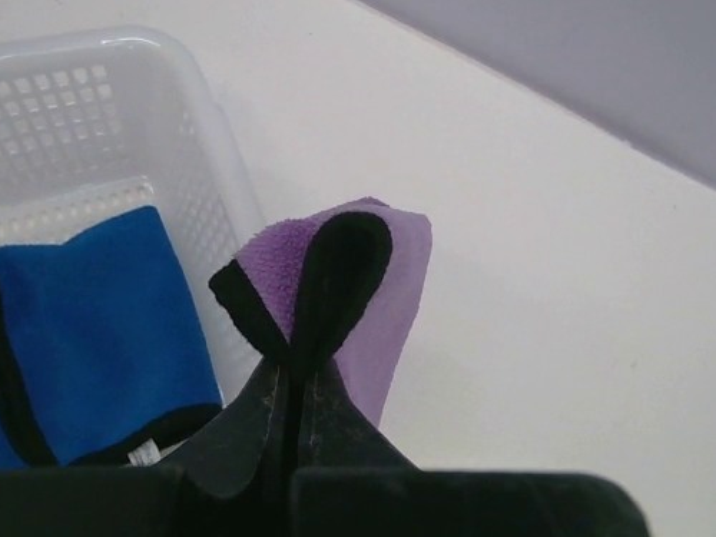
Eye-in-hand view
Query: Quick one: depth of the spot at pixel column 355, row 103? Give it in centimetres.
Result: Somewhere near 46 centimetres.
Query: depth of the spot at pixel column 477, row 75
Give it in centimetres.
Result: 50 centimetres.
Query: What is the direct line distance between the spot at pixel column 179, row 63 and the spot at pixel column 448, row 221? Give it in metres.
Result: Roughly 0.23 metres.
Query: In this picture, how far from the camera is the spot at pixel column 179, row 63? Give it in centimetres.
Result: Approximately 31 centimetres.
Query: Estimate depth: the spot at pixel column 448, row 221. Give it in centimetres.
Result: 45 centimetres from the camera.
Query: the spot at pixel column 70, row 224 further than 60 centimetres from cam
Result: No.
